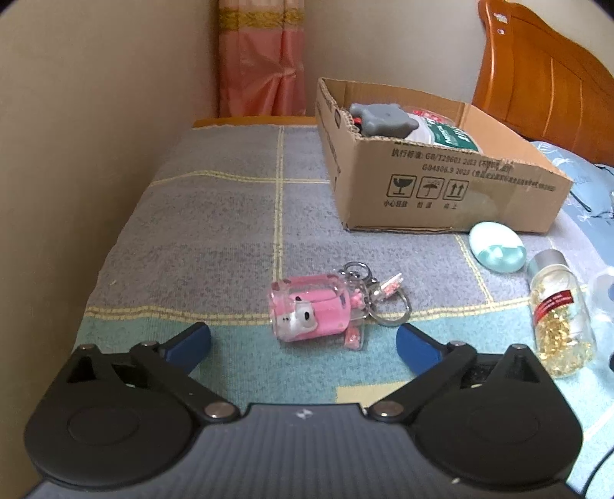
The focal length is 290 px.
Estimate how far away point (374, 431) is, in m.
0.050
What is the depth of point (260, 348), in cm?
15.0
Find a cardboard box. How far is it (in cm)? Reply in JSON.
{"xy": [451, 189], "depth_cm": 19.6}
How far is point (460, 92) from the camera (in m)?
0.919
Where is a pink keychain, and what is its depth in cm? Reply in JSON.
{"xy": [307, 307], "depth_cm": 13.9}
